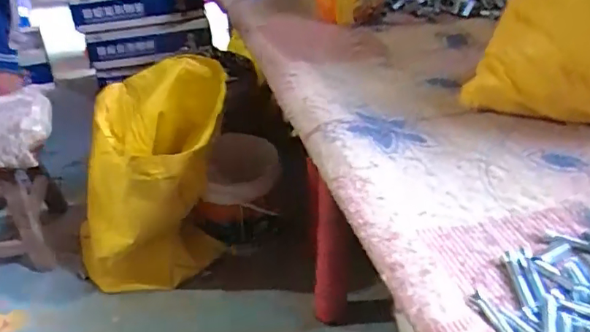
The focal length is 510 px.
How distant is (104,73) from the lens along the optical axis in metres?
1.635

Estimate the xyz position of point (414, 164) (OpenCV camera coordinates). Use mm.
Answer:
(121, -2, 523)

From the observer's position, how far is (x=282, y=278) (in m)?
1.063

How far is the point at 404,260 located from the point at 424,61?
0.452 m

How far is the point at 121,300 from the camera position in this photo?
1.039 meters

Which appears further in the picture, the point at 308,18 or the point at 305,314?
the point at 305,314

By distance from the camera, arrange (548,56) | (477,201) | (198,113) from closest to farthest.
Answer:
1. (477,201)
2. (548,56)
3. (198,113)

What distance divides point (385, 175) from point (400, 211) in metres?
0.064

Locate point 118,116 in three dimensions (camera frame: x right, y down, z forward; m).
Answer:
(-0.338, -0.095, 0.988)

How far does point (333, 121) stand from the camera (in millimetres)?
577

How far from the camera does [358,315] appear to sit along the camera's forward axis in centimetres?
104.1

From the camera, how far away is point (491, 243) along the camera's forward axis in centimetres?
42.3

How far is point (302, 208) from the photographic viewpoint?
1.094 m

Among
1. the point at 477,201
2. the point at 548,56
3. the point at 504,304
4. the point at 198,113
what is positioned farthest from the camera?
the point at 198,113

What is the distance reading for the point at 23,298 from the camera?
39.41 inches

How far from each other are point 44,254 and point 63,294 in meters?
0.102

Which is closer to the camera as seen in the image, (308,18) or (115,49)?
(308,18)

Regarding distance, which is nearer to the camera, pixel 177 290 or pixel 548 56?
pixel 548 56

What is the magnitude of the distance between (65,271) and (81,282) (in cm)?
4.4

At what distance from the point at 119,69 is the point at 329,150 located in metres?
1.265

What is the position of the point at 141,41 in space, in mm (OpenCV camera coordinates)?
(-479, -388, 1604)

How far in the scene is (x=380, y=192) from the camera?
47.2cm

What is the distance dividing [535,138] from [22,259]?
99.2 centimetres
